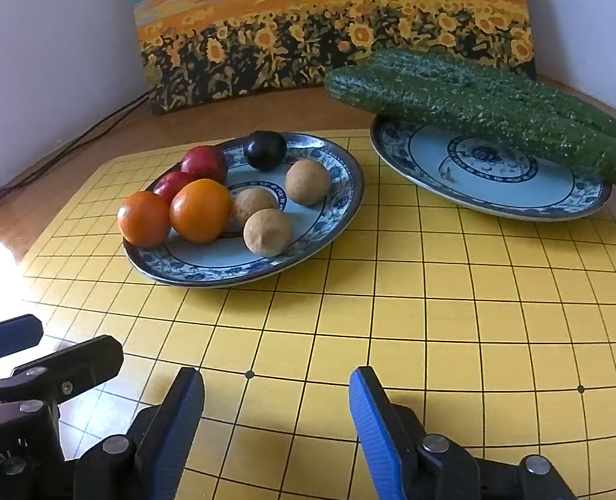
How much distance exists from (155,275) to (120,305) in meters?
0.036

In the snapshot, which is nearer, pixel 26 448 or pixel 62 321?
pixel 26 448

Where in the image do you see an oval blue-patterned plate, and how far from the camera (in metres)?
(325, 235), 0.174 metres

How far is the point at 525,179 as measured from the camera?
0.201m

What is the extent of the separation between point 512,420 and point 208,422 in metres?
0.118

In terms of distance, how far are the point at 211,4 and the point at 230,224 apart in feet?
1.107

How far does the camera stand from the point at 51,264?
0.219 meters

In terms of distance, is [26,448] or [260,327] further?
[260,327]

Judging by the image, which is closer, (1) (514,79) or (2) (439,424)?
(2) (439,424)

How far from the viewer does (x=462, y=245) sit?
17.5 cm

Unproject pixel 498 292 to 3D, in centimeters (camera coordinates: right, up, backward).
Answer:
(8.9, -1.8, -15.0)

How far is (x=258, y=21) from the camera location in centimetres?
35.8

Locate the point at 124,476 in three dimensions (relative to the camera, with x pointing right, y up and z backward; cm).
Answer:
(-4.0, -4.9, -5.9)

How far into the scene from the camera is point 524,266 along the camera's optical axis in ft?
0.520

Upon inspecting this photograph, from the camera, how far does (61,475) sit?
0.182 ft

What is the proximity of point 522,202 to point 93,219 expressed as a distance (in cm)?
30.5

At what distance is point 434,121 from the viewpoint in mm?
216

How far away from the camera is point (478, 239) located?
0.177m
